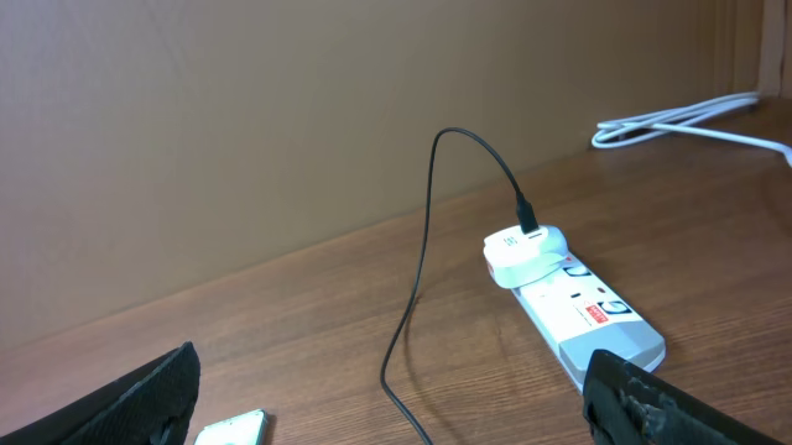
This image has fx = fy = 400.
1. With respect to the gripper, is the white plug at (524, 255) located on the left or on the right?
right
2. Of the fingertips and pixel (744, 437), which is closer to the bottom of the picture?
pixel (744, 437)
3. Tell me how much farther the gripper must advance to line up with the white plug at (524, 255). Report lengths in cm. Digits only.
22.6
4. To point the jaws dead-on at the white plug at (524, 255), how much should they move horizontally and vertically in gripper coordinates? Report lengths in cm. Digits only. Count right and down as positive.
(11.0, 9.5)
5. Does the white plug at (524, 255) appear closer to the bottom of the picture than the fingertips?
no
